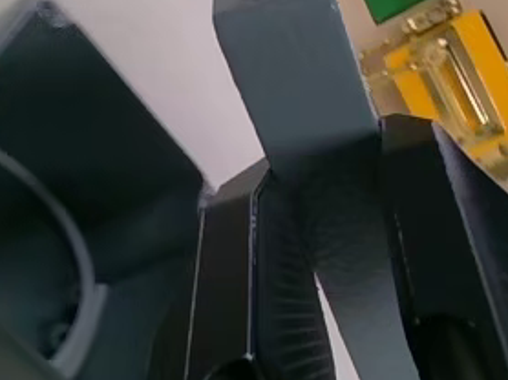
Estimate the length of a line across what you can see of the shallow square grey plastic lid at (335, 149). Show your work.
Physical size: about 1.4 cm
Endpoints: (274, 172), (377, 135)
Apparent size = sqrt((377 - 274)^2 + (172 - 135)^2) = 109 px
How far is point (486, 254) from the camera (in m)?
0.062
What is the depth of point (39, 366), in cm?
10.4
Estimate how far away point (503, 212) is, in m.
0.067
